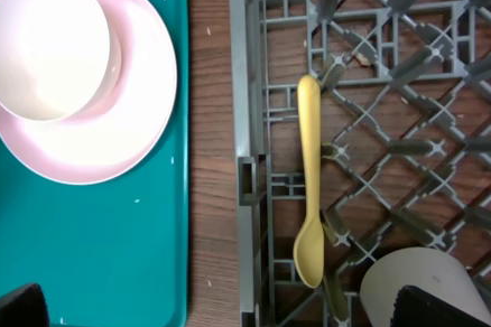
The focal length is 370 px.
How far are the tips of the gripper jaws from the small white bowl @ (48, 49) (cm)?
32.7 centimeters
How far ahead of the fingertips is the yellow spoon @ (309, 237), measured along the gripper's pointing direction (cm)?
14.7 centimeters
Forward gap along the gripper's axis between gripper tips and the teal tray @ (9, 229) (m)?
0.235 meters
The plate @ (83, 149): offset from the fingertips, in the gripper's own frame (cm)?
left by 12.8 centimeters; down by 5.2 centimeters; forward by 24.5 centimeters
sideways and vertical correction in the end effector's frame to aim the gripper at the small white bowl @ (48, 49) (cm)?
left by 16.1 centimeters; up by 3.4 centimeters
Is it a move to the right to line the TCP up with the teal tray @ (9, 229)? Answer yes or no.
no
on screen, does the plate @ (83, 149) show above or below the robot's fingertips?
above
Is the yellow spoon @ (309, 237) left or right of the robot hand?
right
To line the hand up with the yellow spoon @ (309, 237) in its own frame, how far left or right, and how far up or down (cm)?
right by 6.5 centimeters; down by 8.2 centimeters
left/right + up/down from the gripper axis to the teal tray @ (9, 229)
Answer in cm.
left by 21.4 centimeters; down by 13.5 centimeters
